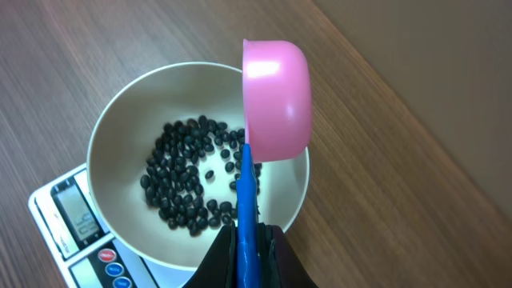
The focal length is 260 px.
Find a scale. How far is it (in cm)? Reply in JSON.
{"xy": [98, 263], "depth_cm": 22.9}
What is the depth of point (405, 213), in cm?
33.3
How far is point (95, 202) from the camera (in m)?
0.169
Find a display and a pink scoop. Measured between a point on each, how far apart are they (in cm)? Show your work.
Display: pixel (70, 197), depth ≈ 24.3 cm
Pink scoop: pixel (278, 112), depth ≈ 12.4 cm
Gap in the image plane ≈ 19.6 cm
Depth gap = 24.3 - 12.4 = 11.9 cm
Total distance = √(gap in the image plane² + depth gap²) = √(19.6² + 11.9²) = 22.9 cm
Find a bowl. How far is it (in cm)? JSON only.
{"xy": [186, 90], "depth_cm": 24.6}
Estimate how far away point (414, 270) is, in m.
0.308
